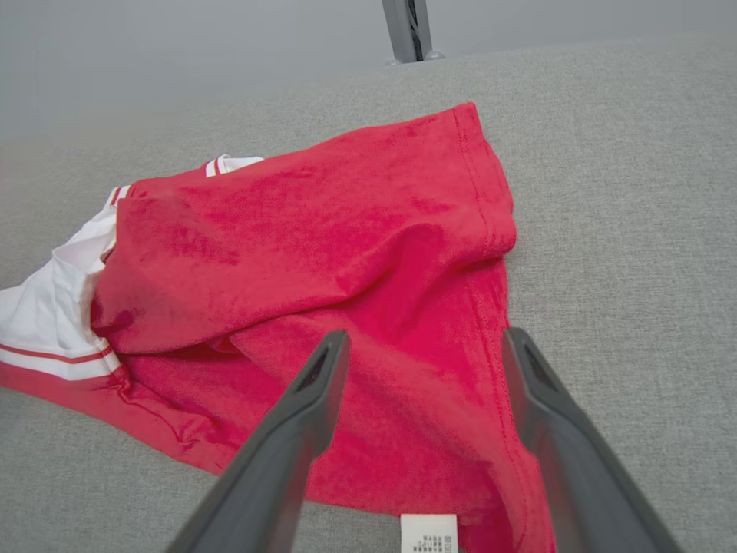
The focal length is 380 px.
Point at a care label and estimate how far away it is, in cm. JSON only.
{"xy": [430, 531], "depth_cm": 16.0}
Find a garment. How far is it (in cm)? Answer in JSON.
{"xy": [348, 236], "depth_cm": 21.7}
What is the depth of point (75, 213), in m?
0.32
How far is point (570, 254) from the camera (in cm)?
22.0
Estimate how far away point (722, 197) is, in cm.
22.9
